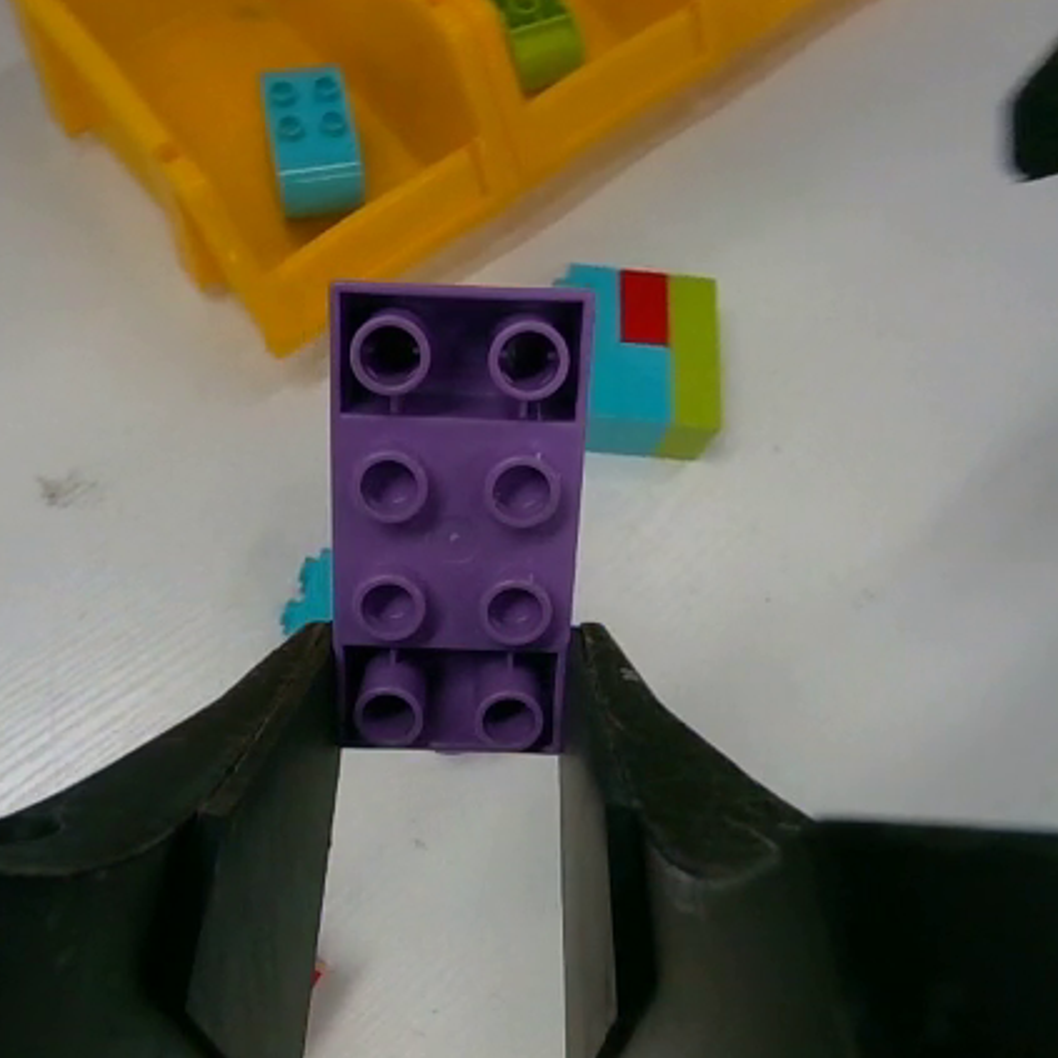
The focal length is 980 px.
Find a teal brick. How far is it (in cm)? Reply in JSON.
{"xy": [313, 141], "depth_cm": 36.1}
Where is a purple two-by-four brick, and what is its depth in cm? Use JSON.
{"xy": [453, 483], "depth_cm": 11.6}
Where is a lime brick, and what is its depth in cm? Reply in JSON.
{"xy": [534, 23], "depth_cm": 40.8}
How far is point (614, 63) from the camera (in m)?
0.384
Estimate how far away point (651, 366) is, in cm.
35.8
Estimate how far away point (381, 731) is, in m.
0.129
